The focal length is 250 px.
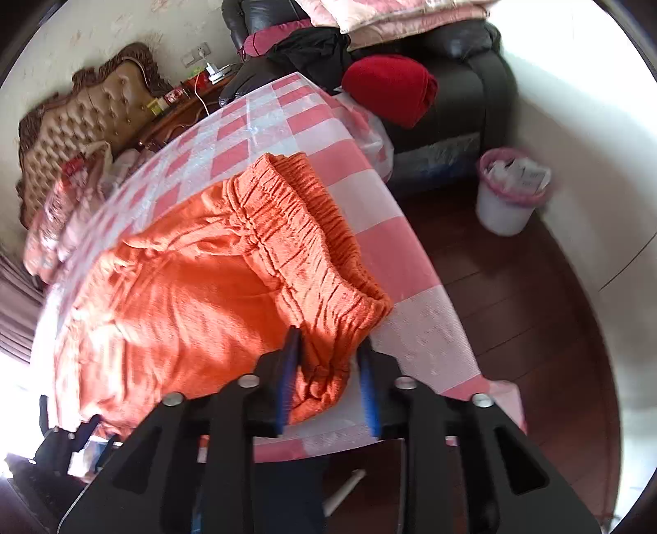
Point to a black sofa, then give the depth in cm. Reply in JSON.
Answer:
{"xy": [460, 82], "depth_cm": 46.0}

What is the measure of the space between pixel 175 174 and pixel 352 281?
365 millimetres

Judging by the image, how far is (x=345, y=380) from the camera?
0.108m

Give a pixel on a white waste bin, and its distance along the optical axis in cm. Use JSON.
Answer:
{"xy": [509, 193], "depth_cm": 53.9}

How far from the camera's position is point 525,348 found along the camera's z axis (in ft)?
1.770

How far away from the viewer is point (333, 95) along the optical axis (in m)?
0.491

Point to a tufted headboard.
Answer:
(82,119)

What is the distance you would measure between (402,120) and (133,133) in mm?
1509

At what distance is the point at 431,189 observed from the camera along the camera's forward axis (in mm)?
779

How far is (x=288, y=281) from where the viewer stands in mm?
134

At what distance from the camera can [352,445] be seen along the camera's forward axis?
11.0 centimetres

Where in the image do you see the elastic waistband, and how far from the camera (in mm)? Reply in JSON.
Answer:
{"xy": [296, 242], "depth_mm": 134}

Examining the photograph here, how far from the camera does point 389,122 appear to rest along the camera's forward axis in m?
0.527

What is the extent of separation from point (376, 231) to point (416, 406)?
0.116 metres

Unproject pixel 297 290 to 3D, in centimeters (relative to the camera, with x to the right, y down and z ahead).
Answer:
(-1.6, 0.8, 12.8)

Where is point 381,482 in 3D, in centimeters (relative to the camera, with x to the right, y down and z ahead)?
(13.8, 56.9, 50.8)

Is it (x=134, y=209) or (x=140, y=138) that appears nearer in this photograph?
(x=134, y=209)

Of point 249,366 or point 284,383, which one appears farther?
point 249,366

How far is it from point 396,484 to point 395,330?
669 millimetres

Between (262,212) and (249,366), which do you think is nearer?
(249,366)

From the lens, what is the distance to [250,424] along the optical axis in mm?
60
